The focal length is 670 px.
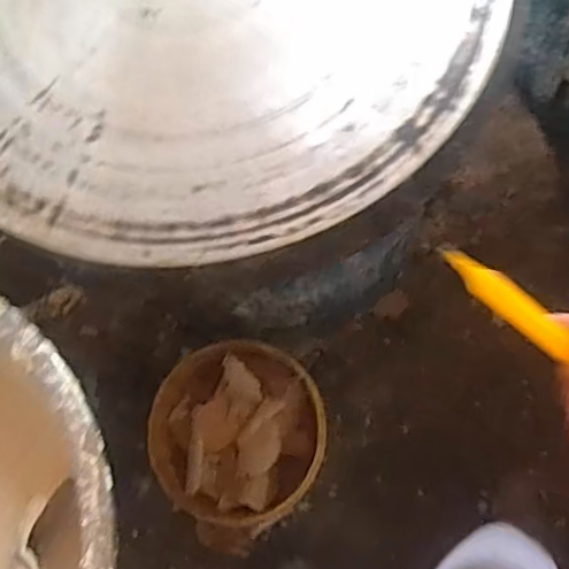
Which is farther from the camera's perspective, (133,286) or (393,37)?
(133,286)

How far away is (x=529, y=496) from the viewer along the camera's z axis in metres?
1.154

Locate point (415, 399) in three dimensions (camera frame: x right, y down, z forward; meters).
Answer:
(0.240, 0.208, 1.229)

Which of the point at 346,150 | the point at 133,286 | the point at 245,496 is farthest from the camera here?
the point at 133,286

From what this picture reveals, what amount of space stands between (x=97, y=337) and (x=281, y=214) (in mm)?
819

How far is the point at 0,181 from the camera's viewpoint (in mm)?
626

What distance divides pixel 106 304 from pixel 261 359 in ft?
1.227

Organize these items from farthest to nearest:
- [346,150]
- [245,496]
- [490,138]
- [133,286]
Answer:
[133,286] > [490,138] > [245,496] > [346,150]

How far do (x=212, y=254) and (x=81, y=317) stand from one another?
0.775 meters

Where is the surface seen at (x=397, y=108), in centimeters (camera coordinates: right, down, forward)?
(10.3, -16.0, 59.3)

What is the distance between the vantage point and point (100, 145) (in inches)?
24.26

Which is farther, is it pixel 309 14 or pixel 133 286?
pixel 133 286

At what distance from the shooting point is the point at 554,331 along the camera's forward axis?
1.416 feet

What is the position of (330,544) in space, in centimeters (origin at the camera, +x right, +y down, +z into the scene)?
(8.3, 44.8, 120.5)

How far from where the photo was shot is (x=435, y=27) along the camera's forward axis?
0.607m

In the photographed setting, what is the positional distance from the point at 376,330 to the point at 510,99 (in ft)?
1.573

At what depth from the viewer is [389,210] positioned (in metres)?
0.597

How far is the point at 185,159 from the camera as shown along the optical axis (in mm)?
601

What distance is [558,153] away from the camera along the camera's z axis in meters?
1.248

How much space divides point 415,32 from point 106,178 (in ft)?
1.040

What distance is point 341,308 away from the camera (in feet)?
4.031

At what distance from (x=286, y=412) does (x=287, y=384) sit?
0.043 m

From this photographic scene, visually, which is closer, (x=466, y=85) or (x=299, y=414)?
(x=466, y=85)
